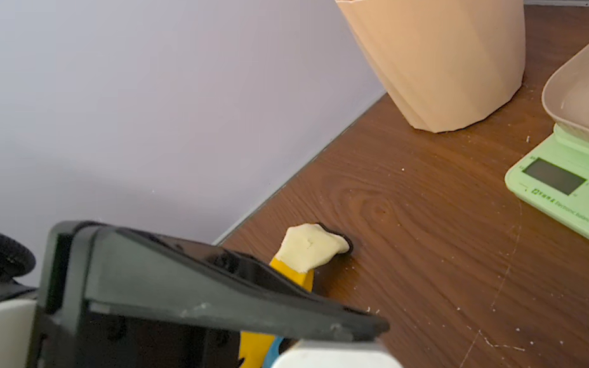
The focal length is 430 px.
Note to self: check how much farther pixel column 317, row 132 is from the camera than pixel column 437, row 59.
(A) 27cm
(B) 44cm
=> (A)
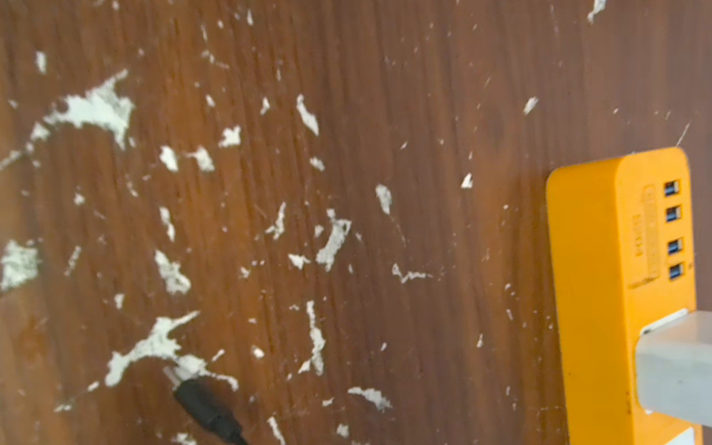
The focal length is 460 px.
Note to self: check how much farther pixel column 538, row 209 is from the camera than pixel column 237, row 170.
(A) 9cm
(B) 6cm
=> (B)
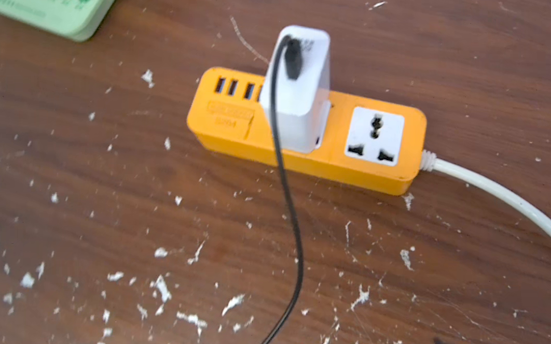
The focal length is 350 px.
Note to self: check how much farther pixel column 171, row 166 is from the camera than the power strip located at column 340, row 167.
(A) 8cm
(B) 3cm
(C) 5cm
=> (C)
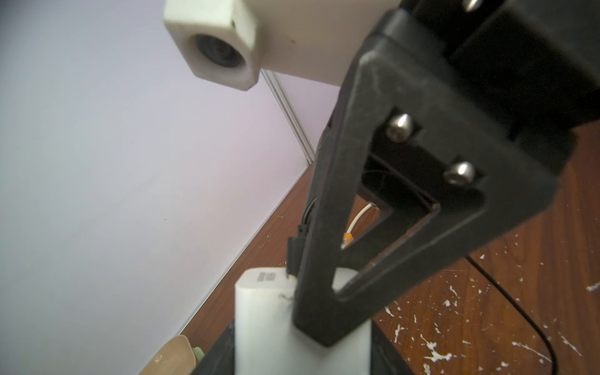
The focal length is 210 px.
Note to self: check how much farther pixel column 73, row 335 is from the camera than the white charger block located at column 269, row 321.
(A) 33cm
(B) 12cm
(C) 20cm
(D) 56cm
=> (A)
